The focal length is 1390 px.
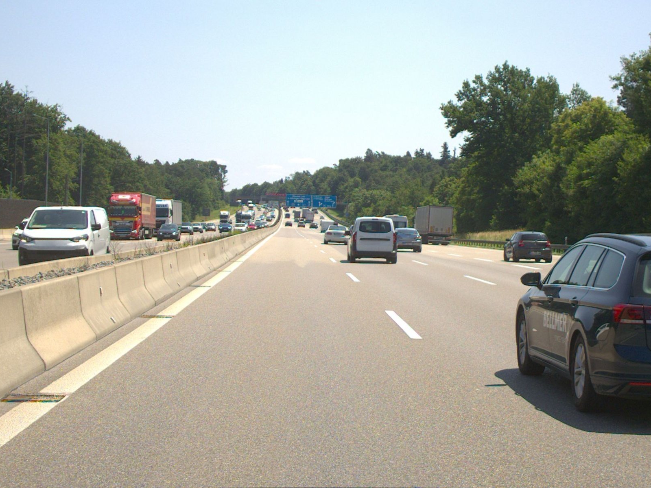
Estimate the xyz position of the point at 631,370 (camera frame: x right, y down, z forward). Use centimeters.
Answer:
(215, 89, 984)

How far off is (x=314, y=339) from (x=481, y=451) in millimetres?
8906

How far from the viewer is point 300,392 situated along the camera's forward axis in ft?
41.5

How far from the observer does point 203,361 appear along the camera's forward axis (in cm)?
1528

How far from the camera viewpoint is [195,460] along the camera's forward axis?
9001mm

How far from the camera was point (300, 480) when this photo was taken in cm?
839

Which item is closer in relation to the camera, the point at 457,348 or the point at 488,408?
the point at 488,408

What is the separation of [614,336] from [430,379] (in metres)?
3.64

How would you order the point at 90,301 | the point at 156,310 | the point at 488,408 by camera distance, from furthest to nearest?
the point at 156,310
the point at 90,301
the point at 488,408

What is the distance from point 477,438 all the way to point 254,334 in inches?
357

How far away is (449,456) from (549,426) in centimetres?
161

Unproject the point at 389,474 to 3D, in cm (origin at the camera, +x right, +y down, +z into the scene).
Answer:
(39, 141, 855)

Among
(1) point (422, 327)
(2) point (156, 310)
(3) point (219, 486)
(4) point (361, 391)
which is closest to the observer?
(3) point (219, 486)

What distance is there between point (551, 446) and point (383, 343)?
26.2 ft

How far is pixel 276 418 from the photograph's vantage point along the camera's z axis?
10.9 m

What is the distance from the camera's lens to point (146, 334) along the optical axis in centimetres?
1830

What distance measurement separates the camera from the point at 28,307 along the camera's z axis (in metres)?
13.3

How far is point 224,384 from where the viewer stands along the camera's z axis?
13.2 meters

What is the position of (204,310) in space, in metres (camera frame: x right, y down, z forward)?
(-2.03, 1.11, 23.39)

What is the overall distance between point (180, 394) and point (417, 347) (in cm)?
539

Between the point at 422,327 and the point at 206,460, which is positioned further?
the point at 422,327

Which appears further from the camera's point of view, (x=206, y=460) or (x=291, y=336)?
(x=291, y=336)

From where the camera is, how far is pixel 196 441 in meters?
9.70
